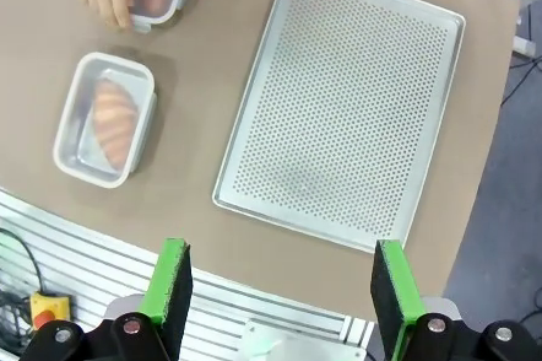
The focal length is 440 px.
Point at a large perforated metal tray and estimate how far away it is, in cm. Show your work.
Pixel: (343, 106)
Edge pixels: (249, 81), (435, 138)
Apparent size = √((435 − 249)² + (138 − 81)²) = 195 px
Physical size ≈ 30.8 cm
Distance from the camera = focal length × physical size / apparent size = 440 × 30.8 / 195 = 69.5 cm
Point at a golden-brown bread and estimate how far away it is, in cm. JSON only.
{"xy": [112, 118], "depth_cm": 64.4}
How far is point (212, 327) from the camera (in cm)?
81.0
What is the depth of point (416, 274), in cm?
67.2
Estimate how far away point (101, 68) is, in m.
0.671
